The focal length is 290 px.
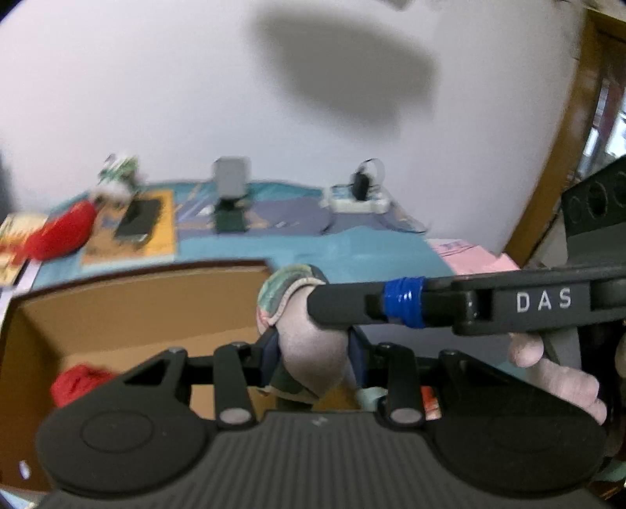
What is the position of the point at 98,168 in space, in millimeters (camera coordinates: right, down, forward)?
(-489, -199, 482)

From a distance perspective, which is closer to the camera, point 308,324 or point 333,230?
point 308,324

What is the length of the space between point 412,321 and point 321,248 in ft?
1.455

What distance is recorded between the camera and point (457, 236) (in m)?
1.103

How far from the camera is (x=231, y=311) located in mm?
339

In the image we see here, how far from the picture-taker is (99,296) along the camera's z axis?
9.42 inches

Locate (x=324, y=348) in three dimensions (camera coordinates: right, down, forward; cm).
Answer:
(0.2, 4.1, 13.0)

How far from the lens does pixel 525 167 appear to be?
101.7 centimetres

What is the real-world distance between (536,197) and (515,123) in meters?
0.524

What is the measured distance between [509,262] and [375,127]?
1.960ft

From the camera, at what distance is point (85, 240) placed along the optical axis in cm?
39.7

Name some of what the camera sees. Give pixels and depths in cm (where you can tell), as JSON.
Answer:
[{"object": "charger", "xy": [364, 188], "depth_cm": 67.2}, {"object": "red plush", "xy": [58, 231]}, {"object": "open cardboard box", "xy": [137, 305], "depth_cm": 27.1}, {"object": "grey plush toy", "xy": [308, 352], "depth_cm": 12.9}, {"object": "pink sheet", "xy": [470, 255], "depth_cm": 85.4}, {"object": "stand", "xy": [230, 184], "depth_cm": 53.5}]

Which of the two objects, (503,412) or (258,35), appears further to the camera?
(258,35)

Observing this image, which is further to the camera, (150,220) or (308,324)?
(150,220)

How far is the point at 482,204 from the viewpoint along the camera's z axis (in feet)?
3.426

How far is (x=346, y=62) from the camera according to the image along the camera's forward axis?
1.808 ft

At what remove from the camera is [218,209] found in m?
0.585

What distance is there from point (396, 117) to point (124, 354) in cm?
76.8
